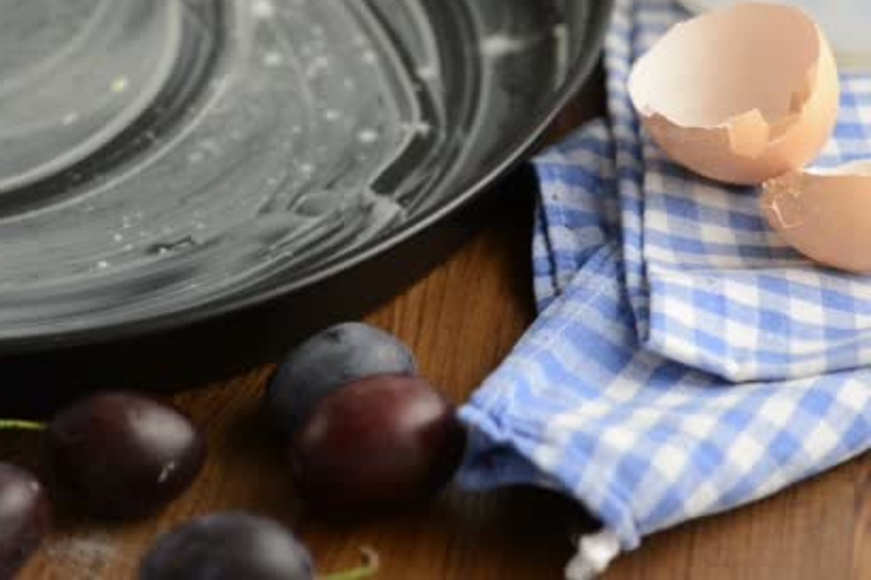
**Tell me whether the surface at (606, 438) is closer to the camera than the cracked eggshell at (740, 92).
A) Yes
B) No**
A) Yes

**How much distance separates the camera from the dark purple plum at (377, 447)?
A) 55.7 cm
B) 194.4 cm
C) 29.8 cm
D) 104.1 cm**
A) 55.7 cm

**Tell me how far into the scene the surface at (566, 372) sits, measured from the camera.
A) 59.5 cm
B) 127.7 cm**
A) 59.5 cm

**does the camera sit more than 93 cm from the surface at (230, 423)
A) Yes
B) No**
B) No

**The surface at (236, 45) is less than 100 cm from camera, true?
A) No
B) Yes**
B) Yes

